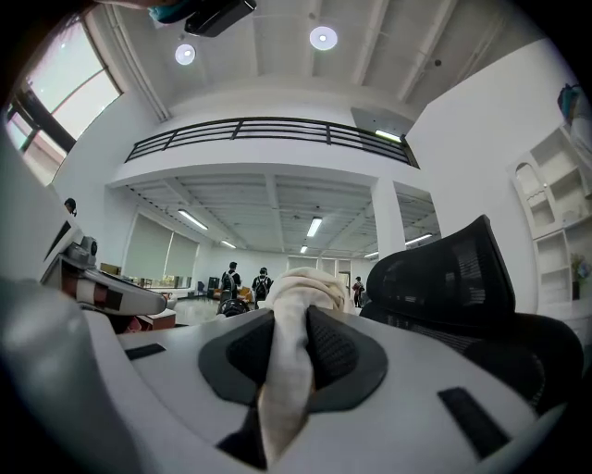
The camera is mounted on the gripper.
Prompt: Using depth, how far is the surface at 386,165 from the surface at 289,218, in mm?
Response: About 2387 mm

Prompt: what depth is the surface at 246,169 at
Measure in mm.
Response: About 1608 mm

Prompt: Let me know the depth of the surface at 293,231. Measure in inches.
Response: About 174.7 in

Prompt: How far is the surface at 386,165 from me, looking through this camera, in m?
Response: About 1.667 m

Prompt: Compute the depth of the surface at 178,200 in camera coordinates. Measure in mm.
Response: About 2735 mm

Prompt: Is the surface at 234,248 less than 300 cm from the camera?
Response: No

